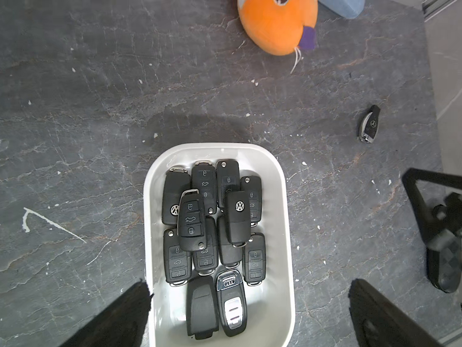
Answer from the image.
### How wide is the fob at (230, 285) from the gripper's point of view?
A. 1.3cm B. 0.8cm C. 2.2cm D. 3.8cm
D. 3.8cm

### dist the fob at (230, 285) to the car key at (203, 172)?
A. 23.2cm B. 14.8cm
B. 14.8cm

### From this vantage point, how far off is the car key at (203, 172)?
A. 54.0cm B. 27.8cm
B. 27.8cm

